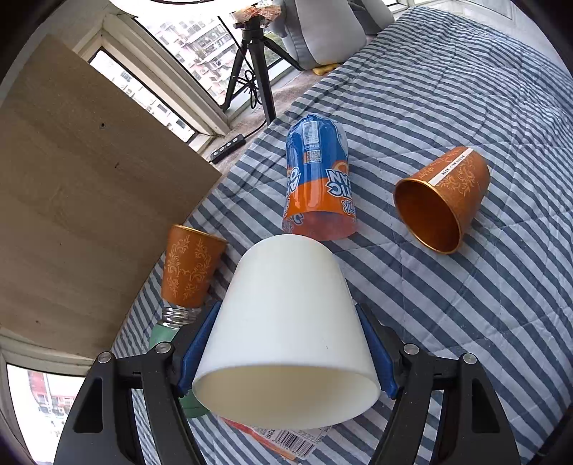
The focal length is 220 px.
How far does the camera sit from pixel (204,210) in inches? 11.9 inches
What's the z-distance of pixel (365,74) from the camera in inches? 10.6 inches
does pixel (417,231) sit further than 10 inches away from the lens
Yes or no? no
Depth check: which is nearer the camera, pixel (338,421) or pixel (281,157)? pixel (338,421)
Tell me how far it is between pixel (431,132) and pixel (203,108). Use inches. 14.1 inches
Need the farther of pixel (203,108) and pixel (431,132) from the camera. pixel (203,108)
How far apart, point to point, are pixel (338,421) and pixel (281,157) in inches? 11.3 inches
